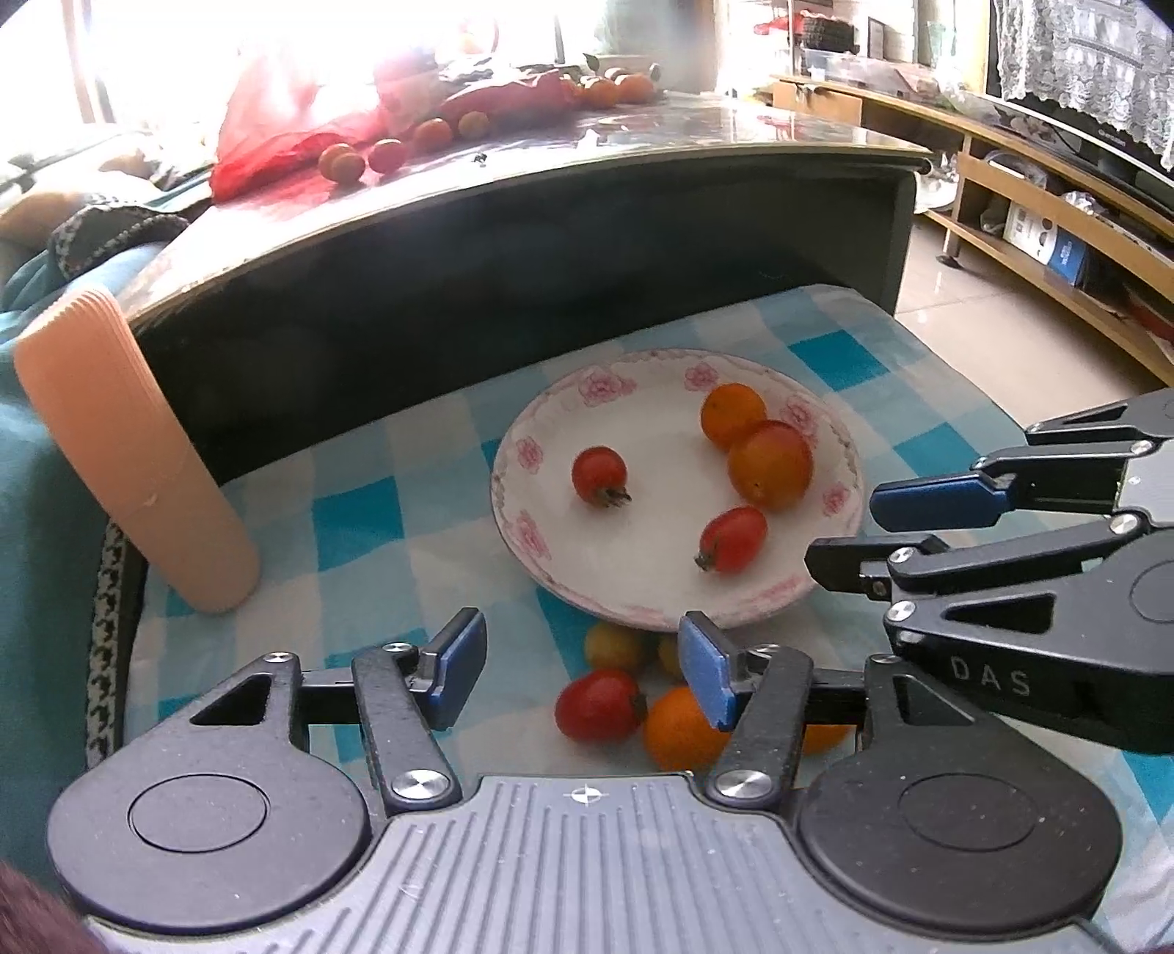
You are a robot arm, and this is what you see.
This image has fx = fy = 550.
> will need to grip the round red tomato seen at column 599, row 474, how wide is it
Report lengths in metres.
0.027 metres.
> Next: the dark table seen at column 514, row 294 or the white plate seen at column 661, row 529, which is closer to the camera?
The white plate.
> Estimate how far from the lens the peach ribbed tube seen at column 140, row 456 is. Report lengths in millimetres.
184 millimetres.
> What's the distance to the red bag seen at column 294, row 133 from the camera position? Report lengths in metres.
0.501 metres.
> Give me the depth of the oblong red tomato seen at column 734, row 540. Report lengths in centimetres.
23.2 centimetres.
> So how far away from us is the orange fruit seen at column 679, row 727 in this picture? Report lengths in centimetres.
18.4 centimetres.
